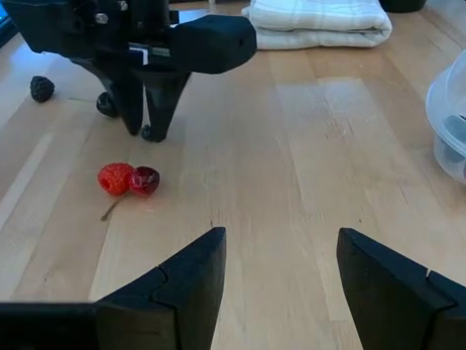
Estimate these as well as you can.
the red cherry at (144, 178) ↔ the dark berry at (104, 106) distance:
12.2 cm
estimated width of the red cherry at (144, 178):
2.1 cm
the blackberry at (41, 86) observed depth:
34.6 cm
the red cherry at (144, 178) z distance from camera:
23.9 cm
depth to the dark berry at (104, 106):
31.4 cm
